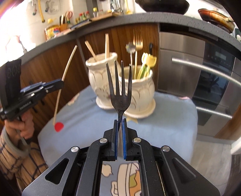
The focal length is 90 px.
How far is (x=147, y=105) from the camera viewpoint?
0.215 m

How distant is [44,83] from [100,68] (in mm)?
138

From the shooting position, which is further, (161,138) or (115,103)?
(161,138)

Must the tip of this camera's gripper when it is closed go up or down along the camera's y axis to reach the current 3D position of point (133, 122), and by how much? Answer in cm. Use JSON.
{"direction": "down", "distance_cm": 2.4}

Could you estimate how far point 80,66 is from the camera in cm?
55.1

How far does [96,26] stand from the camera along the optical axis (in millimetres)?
332

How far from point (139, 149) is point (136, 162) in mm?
129

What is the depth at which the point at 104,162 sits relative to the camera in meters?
0.166

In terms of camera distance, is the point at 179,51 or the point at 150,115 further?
the point at 179,51

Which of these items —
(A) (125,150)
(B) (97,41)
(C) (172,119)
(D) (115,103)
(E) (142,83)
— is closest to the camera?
(A) (125,150)

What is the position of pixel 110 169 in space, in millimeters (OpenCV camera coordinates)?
(-22, 146, 153)

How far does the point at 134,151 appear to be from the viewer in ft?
0.224

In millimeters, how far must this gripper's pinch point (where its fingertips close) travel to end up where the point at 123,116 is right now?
132

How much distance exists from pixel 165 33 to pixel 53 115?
2.275 ft

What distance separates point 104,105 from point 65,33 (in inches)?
18.71

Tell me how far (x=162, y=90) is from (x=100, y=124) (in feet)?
1.169

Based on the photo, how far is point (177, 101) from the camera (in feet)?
0.848

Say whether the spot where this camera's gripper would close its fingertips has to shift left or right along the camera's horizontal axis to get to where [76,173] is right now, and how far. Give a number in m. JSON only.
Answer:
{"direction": "left", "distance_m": 0.033}

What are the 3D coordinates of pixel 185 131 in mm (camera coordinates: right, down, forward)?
(165, 81, 183)

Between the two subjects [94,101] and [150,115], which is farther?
[94,101]

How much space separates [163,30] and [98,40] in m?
0.327

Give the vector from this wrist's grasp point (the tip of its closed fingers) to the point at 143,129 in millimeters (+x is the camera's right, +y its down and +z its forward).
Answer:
(56, 37, 89)

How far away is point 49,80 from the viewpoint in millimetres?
380

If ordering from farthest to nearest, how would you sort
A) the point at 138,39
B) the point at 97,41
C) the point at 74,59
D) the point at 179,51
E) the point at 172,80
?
the point at 74,59
the point at 97,41
the point at 172,80
the point at 138,39
the point at 179,51

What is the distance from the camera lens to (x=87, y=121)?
259mm

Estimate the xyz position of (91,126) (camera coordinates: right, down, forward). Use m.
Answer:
(-0.081, 0.074, 0.246)

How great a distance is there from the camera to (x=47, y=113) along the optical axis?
0.400 metres
